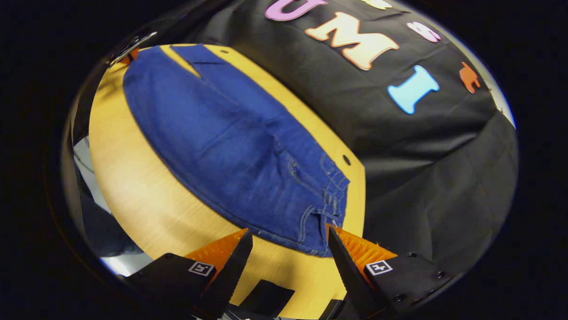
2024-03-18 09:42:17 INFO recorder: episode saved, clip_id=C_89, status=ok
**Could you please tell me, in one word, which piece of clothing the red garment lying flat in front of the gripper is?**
Blue

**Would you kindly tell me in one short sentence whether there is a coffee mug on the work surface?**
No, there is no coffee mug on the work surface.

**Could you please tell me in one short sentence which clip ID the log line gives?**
The clip ID in the log line is C_89.

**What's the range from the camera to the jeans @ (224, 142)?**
About 23.4 centimeters.

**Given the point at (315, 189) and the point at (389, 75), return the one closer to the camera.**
The closer one is the point at (315, 189).

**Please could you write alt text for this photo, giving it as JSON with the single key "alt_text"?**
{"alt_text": "Fisheye view of a two-fingered gripper over a garment laid on a table, with large decorative letters on a dark cloth behind it."}

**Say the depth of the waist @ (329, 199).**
The waist @ (329, 199) sits about 31.4 centimeters away.

